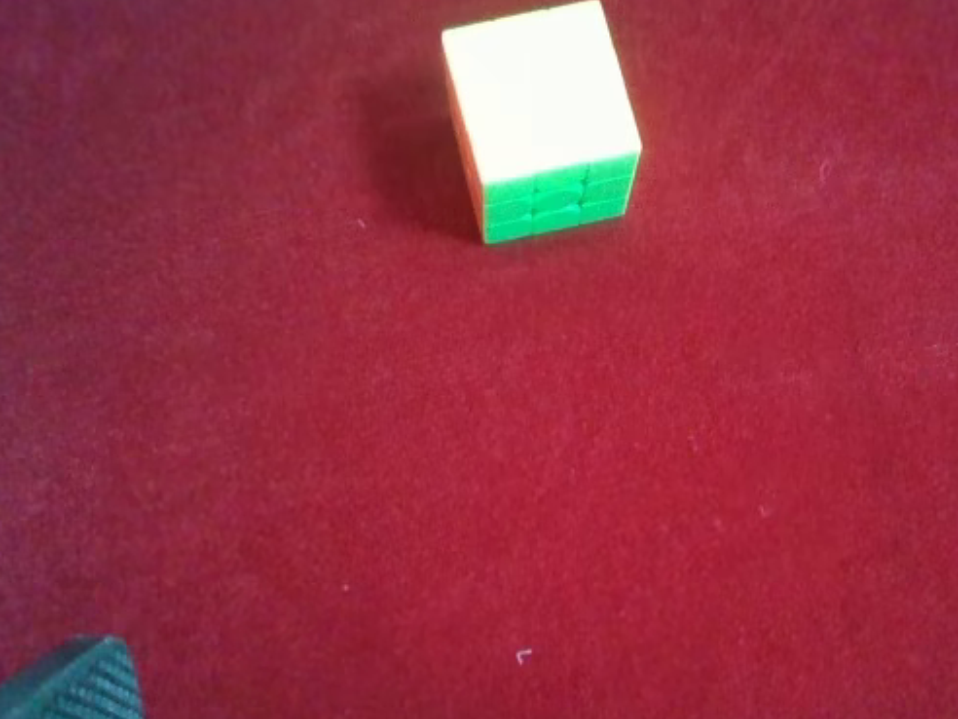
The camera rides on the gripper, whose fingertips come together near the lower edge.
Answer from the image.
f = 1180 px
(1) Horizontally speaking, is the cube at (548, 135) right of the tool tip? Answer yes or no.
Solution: No
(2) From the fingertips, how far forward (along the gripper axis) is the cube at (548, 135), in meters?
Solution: 0.304 meters
